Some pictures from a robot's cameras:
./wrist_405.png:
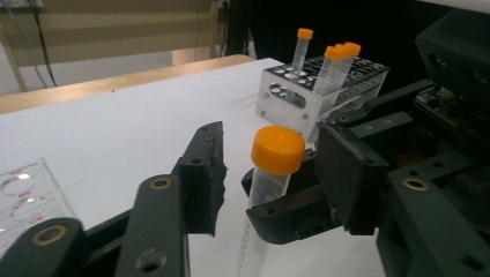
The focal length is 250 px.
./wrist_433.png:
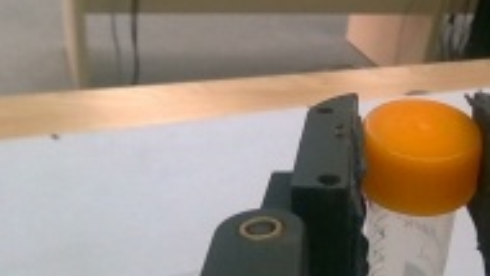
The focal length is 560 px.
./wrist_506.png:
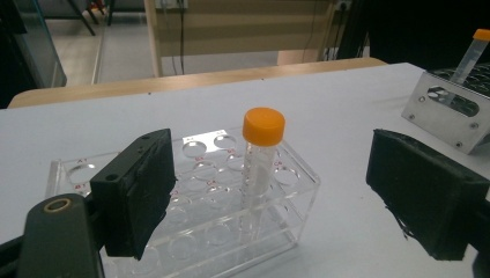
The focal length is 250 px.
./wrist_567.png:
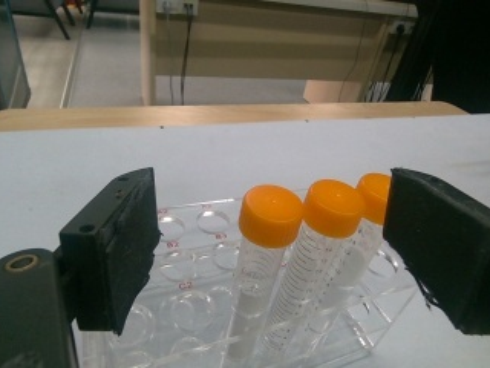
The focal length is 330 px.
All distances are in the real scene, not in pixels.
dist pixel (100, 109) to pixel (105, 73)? 2208 mm.
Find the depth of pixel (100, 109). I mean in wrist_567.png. 447 mm.
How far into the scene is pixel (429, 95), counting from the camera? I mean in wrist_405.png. 130 mm.
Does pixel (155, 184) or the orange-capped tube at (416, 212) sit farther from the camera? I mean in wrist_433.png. Pixel (155, 184).
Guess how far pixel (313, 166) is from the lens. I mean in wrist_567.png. 371 mm.
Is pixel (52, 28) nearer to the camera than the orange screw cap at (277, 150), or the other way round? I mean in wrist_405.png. The orange screw cap at (277, 150).
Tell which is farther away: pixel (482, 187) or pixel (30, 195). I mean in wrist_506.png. Pixel (30, 195).
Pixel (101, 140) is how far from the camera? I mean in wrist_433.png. 421 mm.
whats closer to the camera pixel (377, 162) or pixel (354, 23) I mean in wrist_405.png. Pixel (377, 162).
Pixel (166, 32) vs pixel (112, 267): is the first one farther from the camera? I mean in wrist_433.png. Yes.
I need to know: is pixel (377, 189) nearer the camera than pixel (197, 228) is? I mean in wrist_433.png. Yes.
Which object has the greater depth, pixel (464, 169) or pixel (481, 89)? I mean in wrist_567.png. Pixel (481, 89).
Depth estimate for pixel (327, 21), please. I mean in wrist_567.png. 1560 mm.
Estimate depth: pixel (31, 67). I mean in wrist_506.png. 1150 mm.
